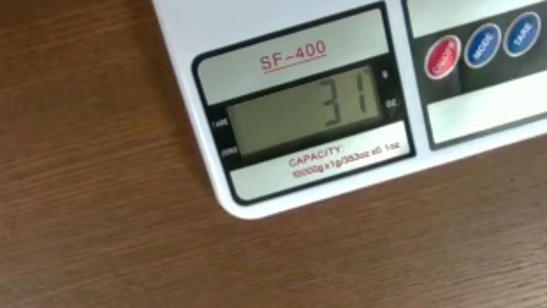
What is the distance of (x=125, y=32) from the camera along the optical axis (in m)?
0.21

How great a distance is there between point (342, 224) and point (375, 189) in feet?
0.06

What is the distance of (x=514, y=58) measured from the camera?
201 mm

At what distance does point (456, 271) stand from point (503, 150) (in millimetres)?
52

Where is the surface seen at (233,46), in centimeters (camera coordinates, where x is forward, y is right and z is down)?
(19.4, -1.3, -3.6)

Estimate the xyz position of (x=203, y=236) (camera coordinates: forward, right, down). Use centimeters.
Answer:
(22.4, -2.8, 3.3)

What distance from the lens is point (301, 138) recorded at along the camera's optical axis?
0.20 metres

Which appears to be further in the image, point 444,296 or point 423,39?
point 444,296

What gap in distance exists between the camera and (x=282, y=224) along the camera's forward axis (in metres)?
0.22

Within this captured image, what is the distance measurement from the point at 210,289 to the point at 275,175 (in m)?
0.06

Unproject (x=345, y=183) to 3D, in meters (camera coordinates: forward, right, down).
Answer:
(0.208, 0.026, 0.011)

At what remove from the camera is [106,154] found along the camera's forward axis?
218 millimetres

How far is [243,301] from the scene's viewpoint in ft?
0.75

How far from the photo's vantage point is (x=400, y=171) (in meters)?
0.21

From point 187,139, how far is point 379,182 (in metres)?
0.07

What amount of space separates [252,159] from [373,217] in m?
0.06

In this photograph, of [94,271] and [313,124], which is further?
[94,271]

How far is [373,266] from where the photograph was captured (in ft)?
0.75

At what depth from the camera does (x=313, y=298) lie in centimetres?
22.9

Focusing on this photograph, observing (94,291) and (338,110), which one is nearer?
(338,110)

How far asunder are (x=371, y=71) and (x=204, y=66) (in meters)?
0.06
